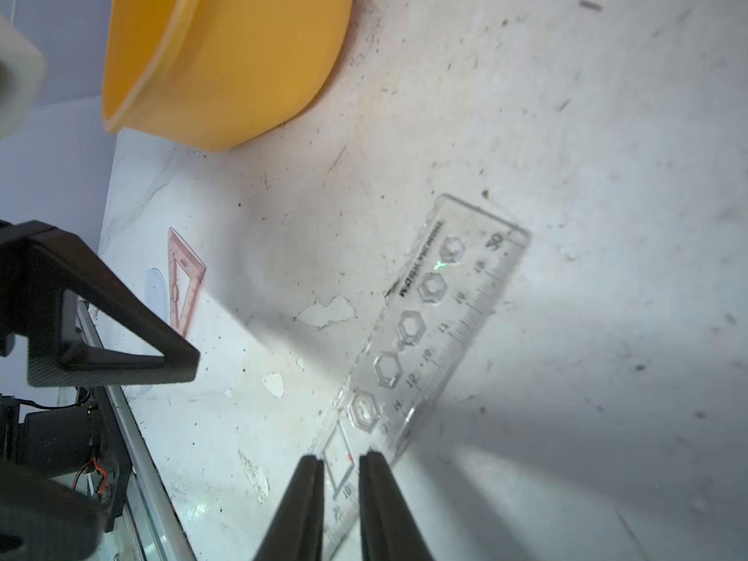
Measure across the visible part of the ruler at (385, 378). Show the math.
Real size ≈ 3.3 cm
Opposite edges: (354, 362), (432, 403)
Size in the image = √((432 - 354)² + (403 - 362)²) = 88 px
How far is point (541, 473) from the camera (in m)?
0.08
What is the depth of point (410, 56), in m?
0.12
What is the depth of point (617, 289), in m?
0.08
